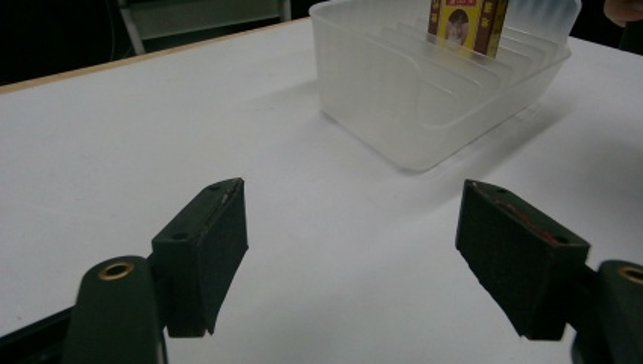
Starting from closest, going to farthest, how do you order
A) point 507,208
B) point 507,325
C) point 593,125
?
point 507,208
point 507,325
point 593,125

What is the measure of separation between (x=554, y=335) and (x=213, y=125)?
29.1 centimetres

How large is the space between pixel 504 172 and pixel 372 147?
109mm

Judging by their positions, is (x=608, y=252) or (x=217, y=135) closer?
(x=608, y=252)

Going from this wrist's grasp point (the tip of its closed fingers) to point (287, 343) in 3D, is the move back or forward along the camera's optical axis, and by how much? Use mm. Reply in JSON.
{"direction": "forward", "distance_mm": 57}

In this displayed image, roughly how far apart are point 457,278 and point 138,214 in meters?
0.215

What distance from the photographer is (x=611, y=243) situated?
0.722 feet

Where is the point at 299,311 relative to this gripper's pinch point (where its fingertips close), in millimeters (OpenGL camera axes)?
(-22, -64, -69)

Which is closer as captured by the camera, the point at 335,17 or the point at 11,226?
the point at 11,226

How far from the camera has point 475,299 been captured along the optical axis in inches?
7.46

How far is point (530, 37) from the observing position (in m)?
0.317

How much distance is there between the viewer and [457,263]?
206mm

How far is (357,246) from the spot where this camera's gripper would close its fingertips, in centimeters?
10.7

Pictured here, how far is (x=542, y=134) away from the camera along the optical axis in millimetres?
308

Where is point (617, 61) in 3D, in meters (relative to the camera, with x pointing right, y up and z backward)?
(0.389, 0.159, -0.430)

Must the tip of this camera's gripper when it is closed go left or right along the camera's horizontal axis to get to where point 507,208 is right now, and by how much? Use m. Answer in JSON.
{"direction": "right", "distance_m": 0.038}

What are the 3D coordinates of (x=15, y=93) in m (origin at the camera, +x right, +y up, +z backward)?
(-0.315, 0.092, -0.337)

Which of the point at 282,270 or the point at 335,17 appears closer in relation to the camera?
the point at 282,270

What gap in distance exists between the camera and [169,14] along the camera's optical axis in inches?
60.17

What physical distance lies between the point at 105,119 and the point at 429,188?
0.984 feet

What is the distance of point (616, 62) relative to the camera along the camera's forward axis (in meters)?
0.427

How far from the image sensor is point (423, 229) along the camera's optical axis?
224 millimetres

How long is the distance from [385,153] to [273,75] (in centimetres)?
18.3

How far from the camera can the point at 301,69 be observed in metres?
0.389

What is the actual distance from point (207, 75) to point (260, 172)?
180 millimetres

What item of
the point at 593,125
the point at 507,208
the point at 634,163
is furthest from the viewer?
the point at 593,125

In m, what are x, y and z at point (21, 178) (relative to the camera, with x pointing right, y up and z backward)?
(-0.230, 0.003, -0.251)
